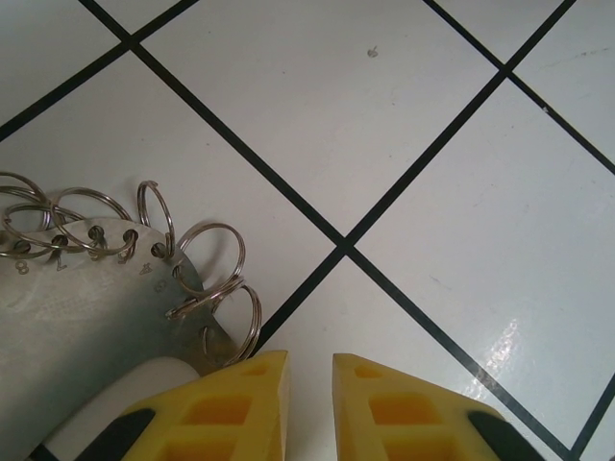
Query: The spot at pixel (517, 302) is how far from the camera, in cm? Round it. Digits only.
Result: 13
Query: camera distance: the spot at pixel (515, 170) less than the spot at pixel (269, 336)? (Y/N)
Result: N
Query: Does the spot at pixel (209, 367) sit beyond the 6 centimetres mark from the camera? (Y/N)
Result: Y
Query: dist the spot at pixel (515, 170) to the spot at pixel (517, 302), in cm? Round it. Digits only.
Result: 5
Query: How far does the spot at pixel (81, 382) lie from the point of view of this shot, in cm? Round it. Digits only.
Result: 10
Query: From where the camera is, is the spot at pixel (538, 281) the more distant one compared to the spot at pixel (81, 339)? (Y/N)
Result: Y
Query: What's the straight distance from the spot at pixel (209, 367) over to the spot at pixel (269, 336), in cm? Round it. Digits only.
Result: 2
